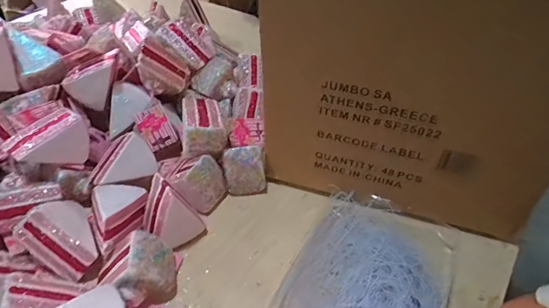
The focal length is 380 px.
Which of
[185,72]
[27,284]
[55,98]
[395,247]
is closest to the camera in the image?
[27,284]

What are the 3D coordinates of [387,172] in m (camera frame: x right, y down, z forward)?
(0.139, 0.023, 0.467)

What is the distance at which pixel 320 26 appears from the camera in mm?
418

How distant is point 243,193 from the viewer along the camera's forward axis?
0.54 meters

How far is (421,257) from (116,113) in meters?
0.46

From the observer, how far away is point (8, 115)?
0.52 metres

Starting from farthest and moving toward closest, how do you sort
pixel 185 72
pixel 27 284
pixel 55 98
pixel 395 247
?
1. pixel 185 72
2. pixel 55 98
3. pixel 395 247
4. pixel 27 284

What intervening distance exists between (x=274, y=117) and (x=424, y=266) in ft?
0.82

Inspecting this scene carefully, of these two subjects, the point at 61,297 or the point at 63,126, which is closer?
the point at 61,297

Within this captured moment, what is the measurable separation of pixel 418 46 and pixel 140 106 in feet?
1.37

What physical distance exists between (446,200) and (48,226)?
466 mm

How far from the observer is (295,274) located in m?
0.45

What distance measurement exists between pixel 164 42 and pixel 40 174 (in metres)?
0.28

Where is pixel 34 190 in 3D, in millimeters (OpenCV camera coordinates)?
(-297, 45, 470)

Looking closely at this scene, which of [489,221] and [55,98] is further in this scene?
[55,98]

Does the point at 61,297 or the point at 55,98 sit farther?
the point at 55,98

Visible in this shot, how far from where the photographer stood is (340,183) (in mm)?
509

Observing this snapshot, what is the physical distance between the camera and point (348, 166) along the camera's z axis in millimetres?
485

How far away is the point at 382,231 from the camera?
47.1cm

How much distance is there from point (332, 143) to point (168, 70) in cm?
28.7

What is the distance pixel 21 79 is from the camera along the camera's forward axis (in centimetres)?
55.3

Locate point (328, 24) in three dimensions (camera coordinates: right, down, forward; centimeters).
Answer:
(5.8, -13.8, 40.4)

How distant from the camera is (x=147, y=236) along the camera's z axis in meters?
0.42
